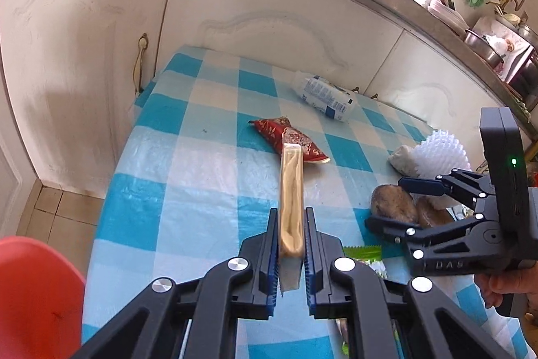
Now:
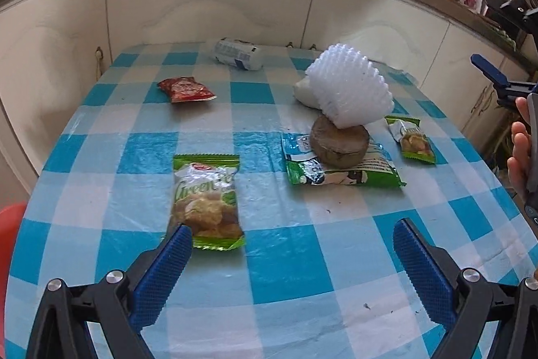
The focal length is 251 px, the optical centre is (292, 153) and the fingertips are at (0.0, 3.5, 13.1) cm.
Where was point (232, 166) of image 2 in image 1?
[378, 259]
